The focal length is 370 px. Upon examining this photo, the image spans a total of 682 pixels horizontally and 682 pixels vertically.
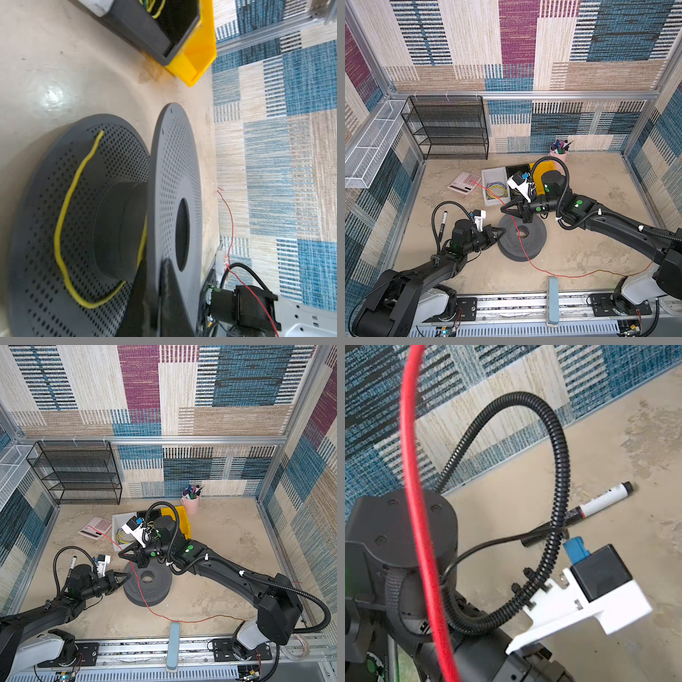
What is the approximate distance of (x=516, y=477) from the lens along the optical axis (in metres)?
0.574

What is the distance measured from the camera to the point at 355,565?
20.3 cm

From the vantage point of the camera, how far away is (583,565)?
0.244 m

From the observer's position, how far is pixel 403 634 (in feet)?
0.745

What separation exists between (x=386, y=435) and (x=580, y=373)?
332 millimetres

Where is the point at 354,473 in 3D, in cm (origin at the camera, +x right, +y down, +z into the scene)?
(-28.0, -6.4, 61.7)

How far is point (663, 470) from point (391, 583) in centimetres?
38.4

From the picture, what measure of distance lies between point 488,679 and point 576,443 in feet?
1.341

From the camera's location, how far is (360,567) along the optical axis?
0.203 meters

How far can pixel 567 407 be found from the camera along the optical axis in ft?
2.187

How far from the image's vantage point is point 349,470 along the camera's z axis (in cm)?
61.0

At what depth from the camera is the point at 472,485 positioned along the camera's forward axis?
1.967 feet

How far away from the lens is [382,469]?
627mm

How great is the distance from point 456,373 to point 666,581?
0.396 metres

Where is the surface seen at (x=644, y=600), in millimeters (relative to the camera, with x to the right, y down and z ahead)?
(74, 48, 234)

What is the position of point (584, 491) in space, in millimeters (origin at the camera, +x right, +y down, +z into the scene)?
(87, -27, 507)

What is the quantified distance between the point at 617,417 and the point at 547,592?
0.387 meters
